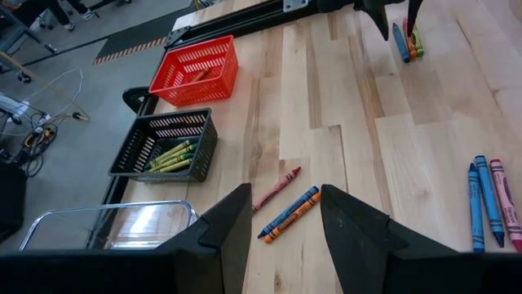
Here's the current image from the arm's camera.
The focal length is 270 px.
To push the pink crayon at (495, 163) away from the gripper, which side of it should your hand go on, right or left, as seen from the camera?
left

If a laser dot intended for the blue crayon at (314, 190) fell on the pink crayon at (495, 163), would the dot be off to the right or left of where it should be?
right

